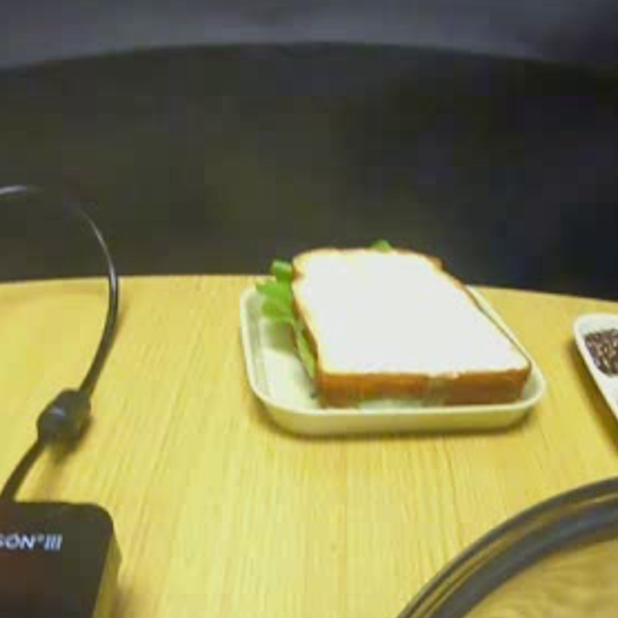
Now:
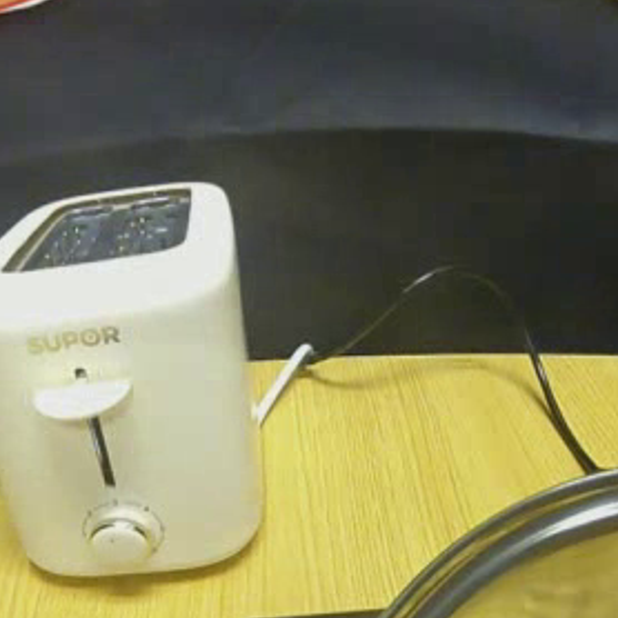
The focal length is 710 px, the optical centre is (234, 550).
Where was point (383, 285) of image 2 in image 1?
[47, 217]
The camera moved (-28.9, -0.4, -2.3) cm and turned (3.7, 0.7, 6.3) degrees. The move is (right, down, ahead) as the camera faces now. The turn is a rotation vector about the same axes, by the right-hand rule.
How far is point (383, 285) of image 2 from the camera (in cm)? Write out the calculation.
In image 1: (47, 217)
Lens distortion: too large to triangulate
Estimated depth: about 50.4 cm
